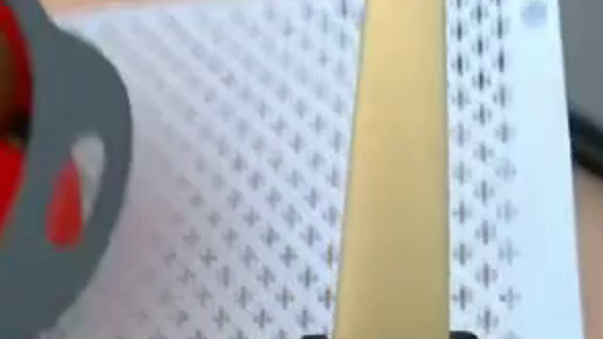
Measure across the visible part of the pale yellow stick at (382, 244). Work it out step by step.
True size ≈ 1.7 cm
Edges: (341, 243), (448, 246)
Apparent size = √((448 - 341)² + (246 - 243)²) = 107 px
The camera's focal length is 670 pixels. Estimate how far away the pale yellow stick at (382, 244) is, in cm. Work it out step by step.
Distance = focal length × true size / apparent size = 670 × 1.7 / 107 = 10.6 cm
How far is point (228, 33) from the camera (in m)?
0.29
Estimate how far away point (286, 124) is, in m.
0.27
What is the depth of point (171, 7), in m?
0.30
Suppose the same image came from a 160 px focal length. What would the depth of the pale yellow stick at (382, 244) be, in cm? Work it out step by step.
Distance = focal length × true size / apparent size = 160 × 1.7 / 107 = 2.5 cm
